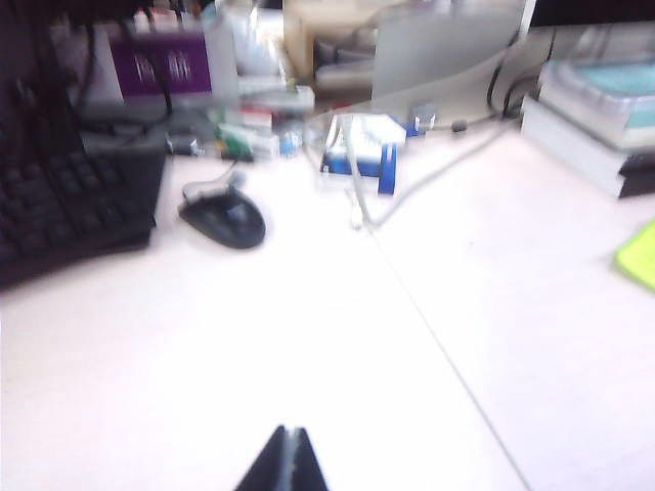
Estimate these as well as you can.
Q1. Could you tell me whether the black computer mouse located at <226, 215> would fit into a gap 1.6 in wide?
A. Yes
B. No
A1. B.

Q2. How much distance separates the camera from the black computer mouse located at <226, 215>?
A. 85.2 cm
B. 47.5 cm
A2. B.

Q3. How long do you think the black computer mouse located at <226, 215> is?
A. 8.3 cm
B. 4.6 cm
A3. A.

